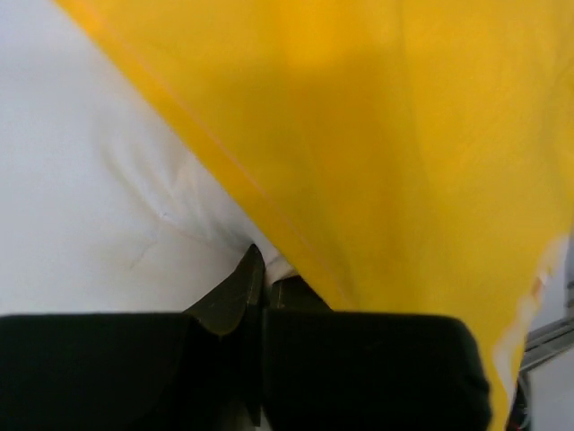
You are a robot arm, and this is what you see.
Question: Which is closer to the camera if you compare the spot at (536, 390) and the spot at (433, 351)?
Answer: the spot at (433, 351)

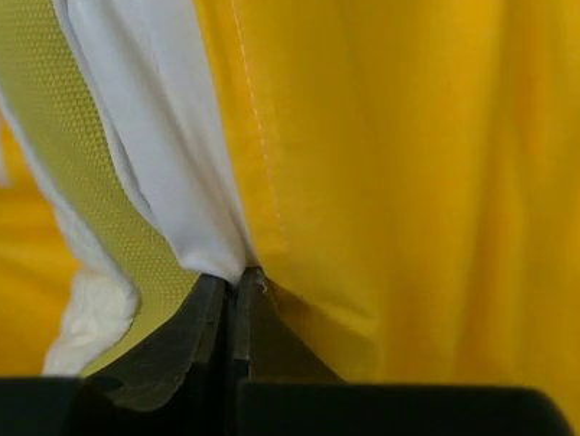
Question: Which is closer to the camera if you compare the spot at (550, 126) and the spot at (257, 301)?
Answer: the spot at (257, 301)

